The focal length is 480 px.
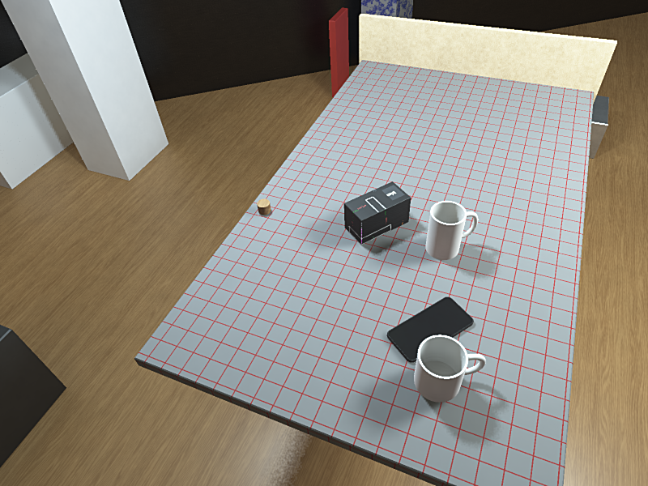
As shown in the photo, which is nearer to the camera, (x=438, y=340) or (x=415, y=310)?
(x=438, y=340)

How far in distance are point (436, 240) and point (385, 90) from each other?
716mm

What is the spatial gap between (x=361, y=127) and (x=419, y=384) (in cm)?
81.4

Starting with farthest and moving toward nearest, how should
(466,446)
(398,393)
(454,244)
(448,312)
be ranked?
(454,244), (448,312), (398,393), (466,446)

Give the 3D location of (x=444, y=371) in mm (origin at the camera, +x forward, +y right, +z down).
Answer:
(832, 209, 223)

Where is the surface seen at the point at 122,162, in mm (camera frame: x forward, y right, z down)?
(2585, -1088, -435)

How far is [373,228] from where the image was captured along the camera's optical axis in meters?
1.040

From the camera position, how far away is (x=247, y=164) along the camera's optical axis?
2.714 meters

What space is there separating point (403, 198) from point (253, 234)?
34.8cm

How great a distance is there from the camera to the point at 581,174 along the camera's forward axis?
1.180 metres

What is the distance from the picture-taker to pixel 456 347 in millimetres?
790

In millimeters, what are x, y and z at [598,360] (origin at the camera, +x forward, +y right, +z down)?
(1765, 1012, 435)

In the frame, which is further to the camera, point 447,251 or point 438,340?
point 447,251

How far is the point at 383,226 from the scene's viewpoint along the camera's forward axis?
1056 millimetres

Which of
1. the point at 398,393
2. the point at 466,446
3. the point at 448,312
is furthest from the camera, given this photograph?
the point at 448,312

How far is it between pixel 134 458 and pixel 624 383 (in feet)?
5.646

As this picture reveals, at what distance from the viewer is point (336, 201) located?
1.161 meters

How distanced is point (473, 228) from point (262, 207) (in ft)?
1.569

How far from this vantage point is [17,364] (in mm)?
1573

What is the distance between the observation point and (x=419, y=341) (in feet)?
2.858

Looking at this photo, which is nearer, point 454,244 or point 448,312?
point 448,312

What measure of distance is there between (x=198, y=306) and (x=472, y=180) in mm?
719

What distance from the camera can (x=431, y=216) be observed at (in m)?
0.963
